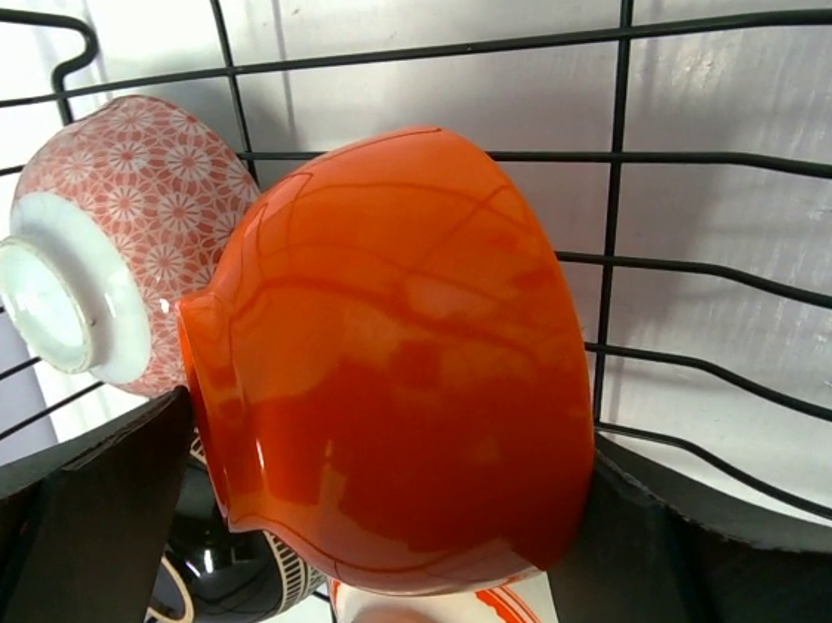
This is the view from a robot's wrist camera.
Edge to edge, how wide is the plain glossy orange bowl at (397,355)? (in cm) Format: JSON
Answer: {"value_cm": 7.1}
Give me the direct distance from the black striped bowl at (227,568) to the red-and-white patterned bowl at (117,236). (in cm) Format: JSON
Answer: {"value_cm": 13.1}
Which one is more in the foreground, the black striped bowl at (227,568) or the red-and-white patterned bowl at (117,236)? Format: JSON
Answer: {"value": "red-and-white patterned bowl"}
